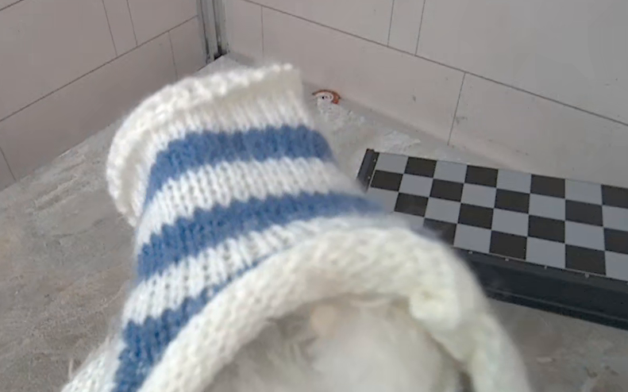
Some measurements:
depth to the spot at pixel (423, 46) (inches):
26.4
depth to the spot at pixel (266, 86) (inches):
4.8
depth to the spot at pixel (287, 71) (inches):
4.9
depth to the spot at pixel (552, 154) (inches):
25.0
